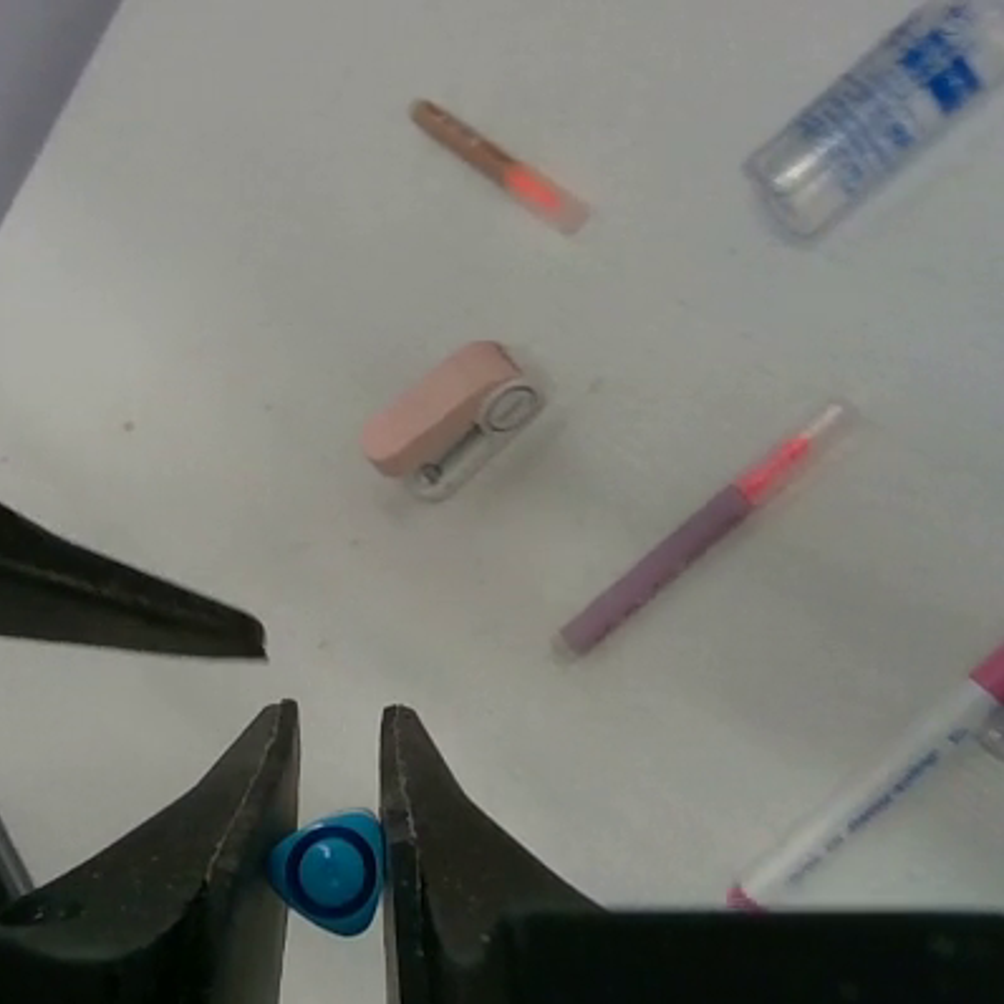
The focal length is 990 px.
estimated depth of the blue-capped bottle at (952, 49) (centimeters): 29.3
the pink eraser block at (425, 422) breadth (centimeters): 2.5
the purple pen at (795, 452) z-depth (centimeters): 31.0
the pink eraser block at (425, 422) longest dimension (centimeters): 6.4
